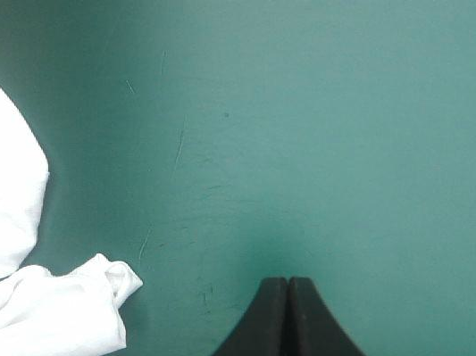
**Question:** Break down the path from the hand to the white cloth @ (57, 321) into its three gripper-frame parts. Use inches. No need to be exact.
**Answer:** 6 inches to the left / 4 inches down / 6 inches forward

